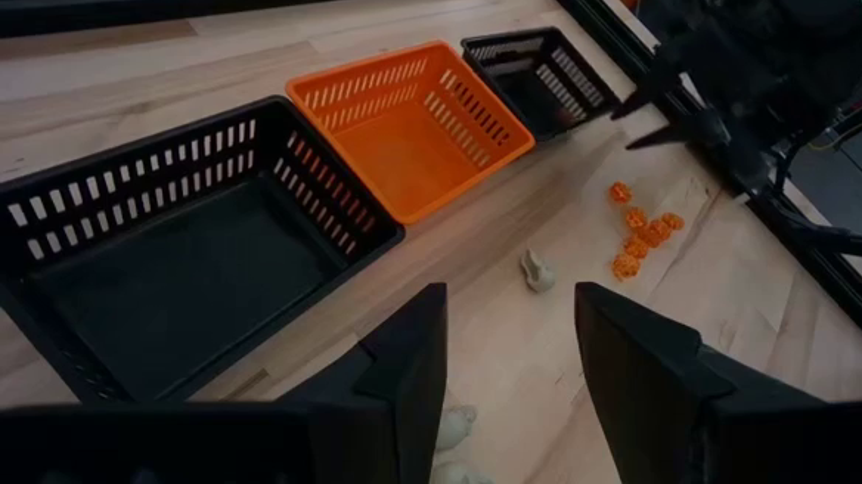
Which way should the black basket seen at [182, 238] be pushed to move it toward the nearest side edge of the photo, left or right?
Left.
To drag the black basket seen at [182, 238] toward the centre of the photo, which way should it be pulled, right or left?
Right.
